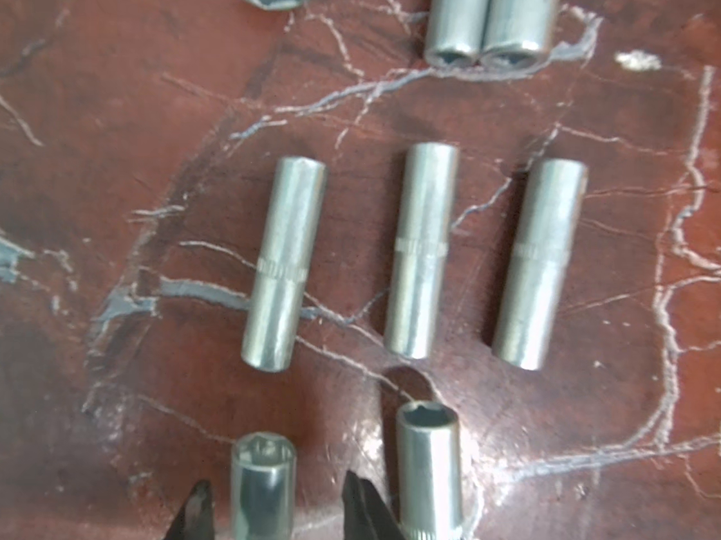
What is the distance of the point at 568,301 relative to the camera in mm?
125

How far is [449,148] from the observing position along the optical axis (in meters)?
0.099

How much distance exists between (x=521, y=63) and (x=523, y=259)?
4.3 centimetres

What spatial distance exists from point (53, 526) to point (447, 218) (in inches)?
4.76

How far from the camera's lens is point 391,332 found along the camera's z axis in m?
0.106

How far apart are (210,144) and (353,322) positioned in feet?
0.177

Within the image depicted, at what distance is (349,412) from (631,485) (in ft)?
0.270

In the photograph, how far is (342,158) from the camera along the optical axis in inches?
4.14

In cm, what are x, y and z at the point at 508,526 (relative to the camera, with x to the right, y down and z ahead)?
(3.8, 6.5, 13.0)

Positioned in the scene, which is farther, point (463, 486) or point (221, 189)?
point (463, 486)

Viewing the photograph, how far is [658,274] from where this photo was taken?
0.426 feet

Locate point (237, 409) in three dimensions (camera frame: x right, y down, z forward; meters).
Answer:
(-0.032, 0.033, 0.107)

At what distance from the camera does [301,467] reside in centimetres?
11.3

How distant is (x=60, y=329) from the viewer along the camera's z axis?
0.094 metres

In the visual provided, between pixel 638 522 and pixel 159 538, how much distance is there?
0.131m

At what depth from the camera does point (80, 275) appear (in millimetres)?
93

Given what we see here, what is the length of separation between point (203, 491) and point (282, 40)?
0.095 metres

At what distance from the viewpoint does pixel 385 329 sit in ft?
0.356

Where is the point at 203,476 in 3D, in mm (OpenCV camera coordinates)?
(-41, 50, 107)

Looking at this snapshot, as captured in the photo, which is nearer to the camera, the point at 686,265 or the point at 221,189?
the point at 221,189
